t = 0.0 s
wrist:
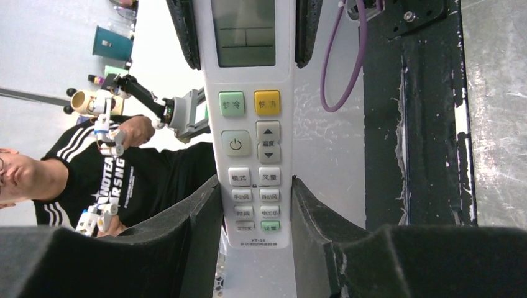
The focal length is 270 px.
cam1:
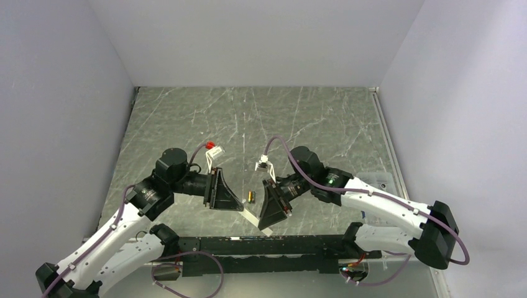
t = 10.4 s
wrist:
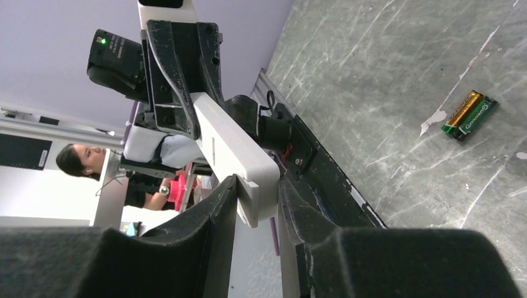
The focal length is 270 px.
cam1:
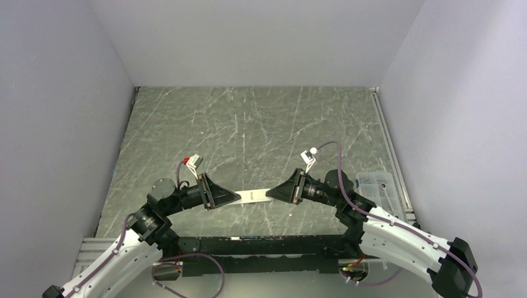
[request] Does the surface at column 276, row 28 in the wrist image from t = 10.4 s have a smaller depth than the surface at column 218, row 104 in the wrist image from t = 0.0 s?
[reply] no
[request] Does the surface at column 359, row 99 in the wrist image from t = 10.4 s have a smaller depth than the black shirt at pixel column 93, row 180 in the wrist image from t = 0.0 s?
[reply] yes
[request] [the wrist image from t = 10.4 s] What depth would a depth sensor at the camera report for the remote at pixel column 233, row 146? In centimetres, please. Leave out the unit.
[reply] 15.3
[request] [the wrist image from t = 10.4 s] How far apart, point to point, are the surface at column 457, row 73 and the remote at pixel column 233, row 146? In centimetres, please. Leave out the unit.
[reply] 24.4
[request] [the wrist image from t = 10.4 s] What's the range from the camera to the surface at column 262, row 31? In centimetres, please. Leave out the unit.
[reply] 69.6
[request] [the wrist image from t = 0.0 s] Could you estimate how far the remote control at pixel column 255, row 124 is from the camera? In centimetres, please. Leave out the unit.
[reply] 11.2
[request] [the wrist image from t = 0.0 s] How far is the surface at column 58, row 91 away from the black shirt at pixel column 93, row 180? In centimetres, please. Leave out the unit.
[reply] 188.8
